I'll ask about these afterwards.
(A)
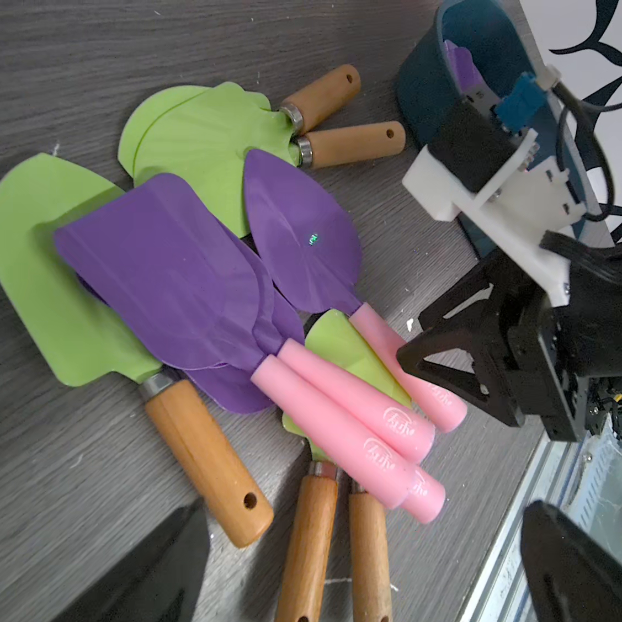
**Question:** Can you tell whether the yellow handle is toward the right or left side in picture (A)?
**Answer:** left

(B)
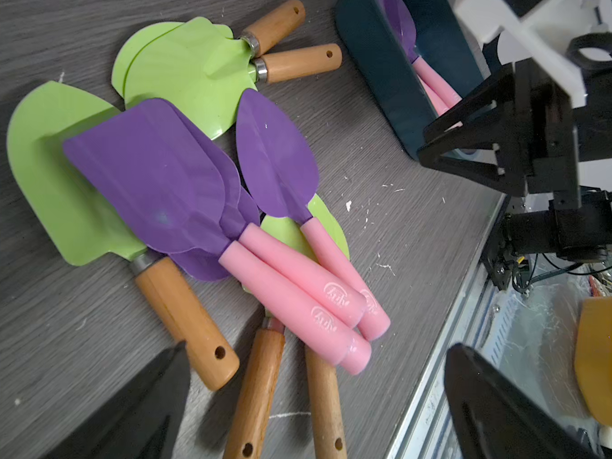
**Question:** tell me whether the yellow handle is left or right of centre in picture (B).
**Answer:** left

